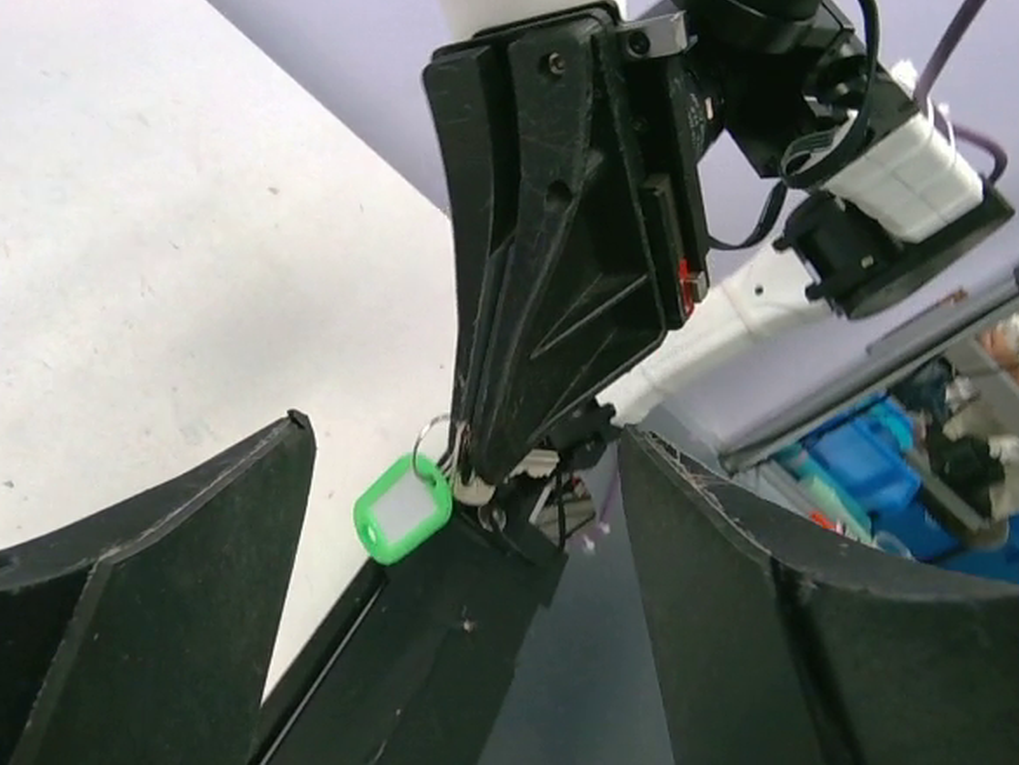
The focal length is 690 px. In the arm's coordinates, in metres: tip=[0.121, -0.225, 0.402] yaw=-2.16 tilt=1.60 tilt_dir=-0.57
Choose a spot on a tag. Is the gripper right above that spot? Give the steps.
Tag: at (406, 508)
Going straight down, the gripper lands at: (115, 746)
Offset right in the picture ≈ 0.012 m
Offset up in the picture ≈ 0.008 m
Picture right, in the arm's axes = (cos(yaw), sin(yaw)) = (cos(-2.16), sin(-2.16)) = (-0.556, -0.831)
Picture up, in the arm's axes = (-sin(yaw), cos(yaw)) = (0.831, -0.556)
Move = offset right × picture right + offset up × picture up = 0.012 × (-0.556, -0.831) + 0.008 × (0.831, -0.556) = (0.000, -0.014) m
New position = tip + move = (0.121, -0.225) + (0.000, -0.014) = (0.121, -0.239) m
Distance to move = √(0.000² + (-0.014)²) = 0.014 m
Lined up (within 0.02 m)? 0.014 < 0.02, so yes
